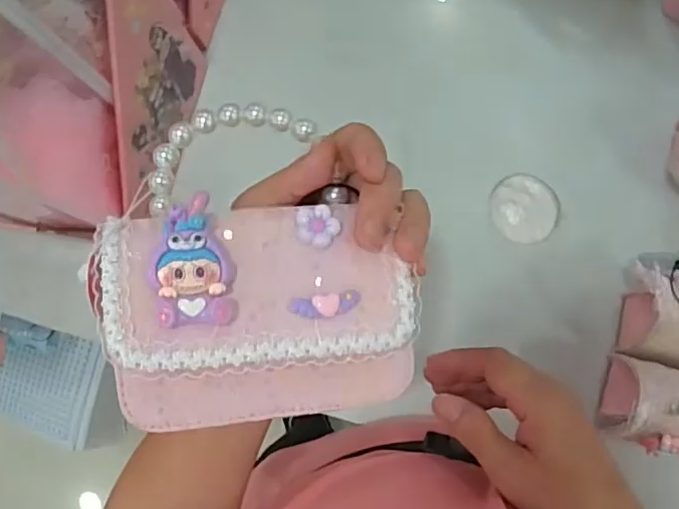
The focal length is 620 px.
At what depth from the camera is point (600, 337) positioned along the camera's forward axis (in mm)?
506

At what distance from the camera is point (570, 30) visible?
562mm

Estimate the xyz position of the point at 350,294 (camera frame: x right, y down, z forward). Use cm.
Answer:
(0.5, 1.8, 28.4)

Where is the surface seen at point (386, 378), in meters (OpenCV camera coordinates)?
(0.023, 0.060, 0.297)

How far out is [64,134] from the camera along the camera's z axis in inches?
15.42

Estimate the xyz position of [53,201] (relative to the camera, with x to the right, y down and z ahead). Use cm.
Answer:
(-19.8, -4.5, 40.1)

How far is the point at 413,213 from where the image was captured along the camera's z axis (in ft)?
0.979

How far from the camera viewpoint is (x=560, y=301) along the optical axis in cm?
51.7

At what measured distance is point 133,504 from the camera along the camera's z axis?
1.084 feet

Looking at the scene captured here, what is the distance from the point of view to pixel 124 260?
265 mm

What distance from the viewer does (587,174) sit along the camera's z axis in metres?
0.536

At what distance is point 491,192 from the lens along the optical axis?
53.8 centimetres
